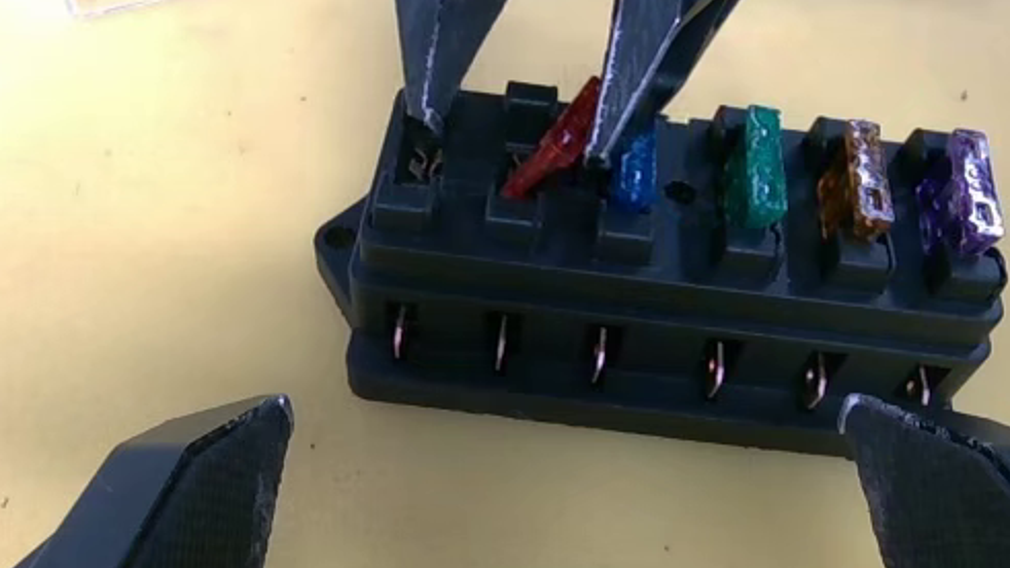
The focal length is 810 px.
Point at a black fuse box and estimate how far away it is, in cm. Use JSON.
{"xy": [554, 307], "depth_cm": 12.3}
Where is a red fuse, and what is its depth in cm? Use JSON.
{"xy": [562, 145], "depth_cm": 12.0}
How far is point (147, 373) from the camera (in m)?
0.136
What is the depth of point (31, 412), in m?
0.131
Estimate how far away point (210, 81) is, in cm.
17.6
